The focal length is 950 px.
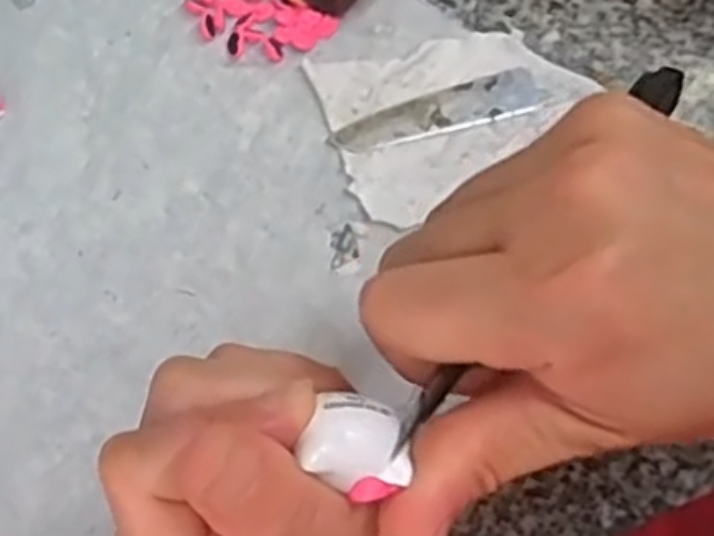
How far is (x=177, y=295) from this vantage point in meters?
0.40

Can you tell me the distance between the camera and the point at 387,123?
441mm

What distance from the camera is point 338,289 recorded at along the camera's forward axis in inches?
16.41

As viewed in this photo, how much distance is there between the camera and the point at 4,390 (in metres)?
0.38

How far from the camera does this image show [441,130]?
0.45 m

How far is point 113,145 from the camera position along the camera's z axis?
41.7cm

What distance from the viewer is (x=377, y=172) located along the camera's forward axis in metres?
0.43

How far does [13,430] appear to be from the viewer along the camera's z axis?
372 mm

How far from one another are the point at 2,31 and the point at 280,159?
0.472ft

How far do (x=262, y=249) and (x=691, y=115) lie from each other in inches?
7.98

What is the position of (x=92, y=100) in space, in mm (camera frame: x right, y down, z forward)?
(-122, -77, 422)

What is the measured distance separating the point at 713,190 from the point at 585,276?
0.04 meters

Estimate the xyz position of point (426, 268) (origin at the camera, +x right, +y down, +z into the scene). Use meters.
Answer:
(0.013, 0.000, 0.211)

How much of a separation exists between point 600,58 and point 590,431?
11.67 inches

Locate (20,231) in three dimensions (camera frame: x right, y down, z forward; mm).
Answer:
(-148, -16, 396)

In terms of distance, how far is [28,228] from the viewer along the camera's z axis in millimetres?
397
